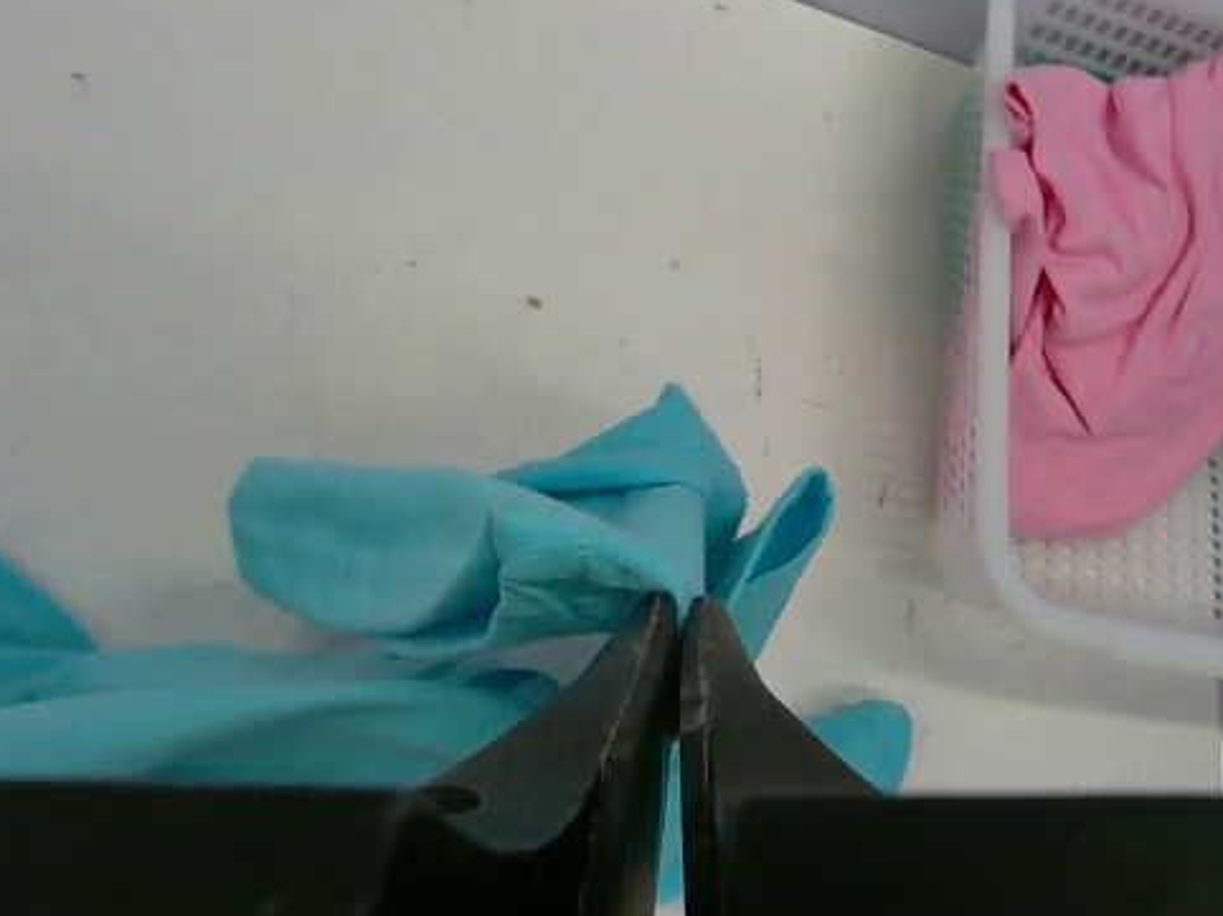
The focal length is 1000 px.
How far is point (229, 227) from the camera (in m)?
0.419
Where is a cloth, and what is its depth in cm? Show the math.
Pixel: (1181, 206)
Opposite edges: (1169, 76), (1193, 471)
Span in the image = √((1193 − 1169)² + (471 − 76)²) = 396 px
Physical span ≈ 20.4 cm
Distance = focal length × physical span ÷ span in the image = 1000 × 20.4 ÷ 396 = 51.5 cm
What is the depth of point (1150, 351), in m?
0.480
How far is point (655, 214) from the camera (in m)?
0.487
